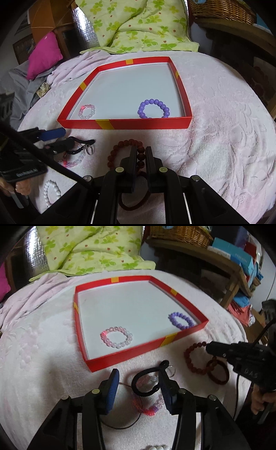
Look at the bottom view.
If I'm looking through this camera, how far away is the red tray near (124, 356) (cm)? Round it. Somewhere near 14 cm.
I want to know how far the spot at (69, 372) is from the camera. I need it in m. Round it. The camera is 0.13 m from the spot at (69, 372).
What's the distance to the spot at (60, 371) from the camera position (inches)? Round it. It's 5 in away.
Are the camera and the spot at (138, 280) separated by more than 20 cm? yep
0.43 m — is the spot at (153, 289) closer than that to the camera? yep
